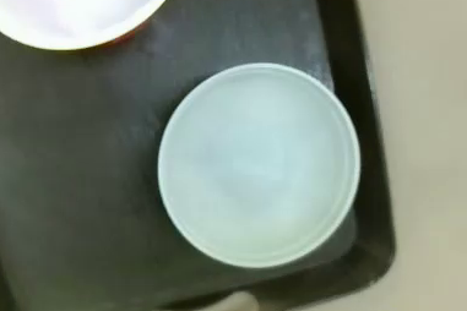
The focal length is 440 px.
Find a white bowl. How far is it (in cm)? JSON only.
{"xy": [261, 158], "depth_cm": 27.2}
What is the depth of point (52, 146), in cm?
27.1
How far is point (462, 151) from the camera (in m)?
0.322
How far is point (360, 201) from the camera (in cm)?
29.8
